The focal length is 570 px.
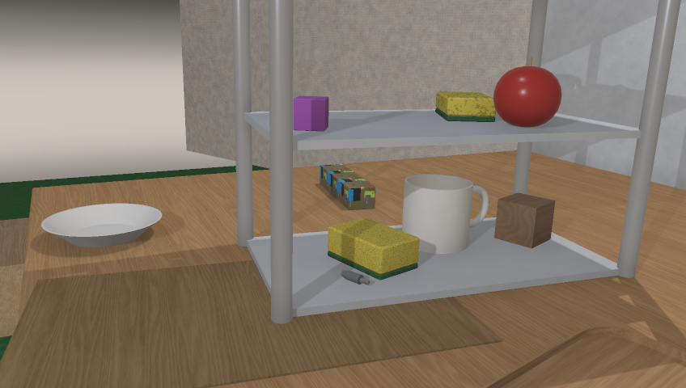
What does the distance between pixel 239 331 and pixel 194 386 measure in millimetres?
89

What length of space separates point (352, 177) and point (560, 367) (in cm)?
55.8

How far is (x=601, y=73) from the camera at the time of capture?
125.8 centimetres

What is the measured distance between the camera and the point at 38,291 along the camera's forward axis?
23.50 inches

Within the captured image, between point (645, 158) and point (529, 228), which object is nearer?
point (645, 158)

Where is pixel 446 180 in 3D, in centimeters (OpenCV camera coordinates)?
(13.9, -1.8, 76.7)

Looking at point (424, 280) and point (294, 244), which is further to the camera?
point (294, 244)

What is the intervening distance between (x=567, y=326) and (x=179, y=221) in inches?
21.54

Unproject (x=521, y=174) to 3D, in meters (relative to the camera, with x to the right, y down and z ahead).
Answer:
(0.265, -0.029, 0.852)

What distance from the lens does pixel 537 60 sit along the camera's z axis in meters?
0.81

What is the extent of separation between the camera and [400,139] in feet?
1.78

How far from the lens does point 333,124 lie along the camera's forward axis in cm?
62.3

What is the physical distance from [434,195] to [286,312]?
0.814ft

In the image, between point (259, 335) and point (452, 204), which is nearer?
point (259, 335)

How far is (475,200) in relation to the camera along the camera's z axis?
1000 mm

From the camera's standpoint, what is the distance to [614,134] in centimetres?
62.3

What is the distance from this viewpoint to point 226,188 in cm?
103.4
